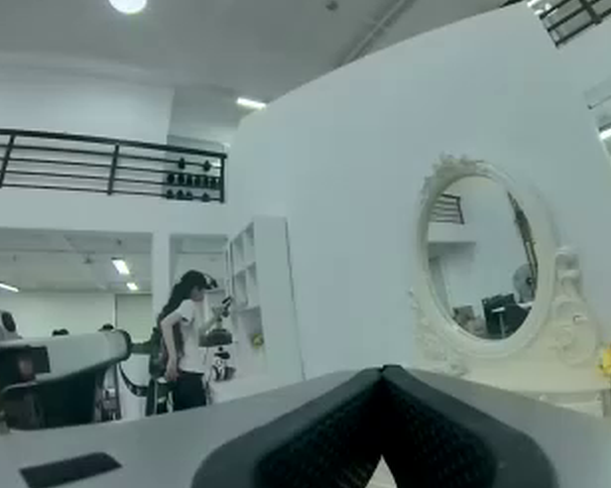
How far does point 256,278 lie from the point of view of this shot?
2.19 m

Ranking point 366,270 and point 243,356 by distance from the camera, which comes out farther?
point 243,356

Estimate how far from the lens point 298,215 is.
2.15 m

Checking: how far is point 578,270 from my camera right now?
0.58 m

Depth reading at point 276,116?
2.73 m

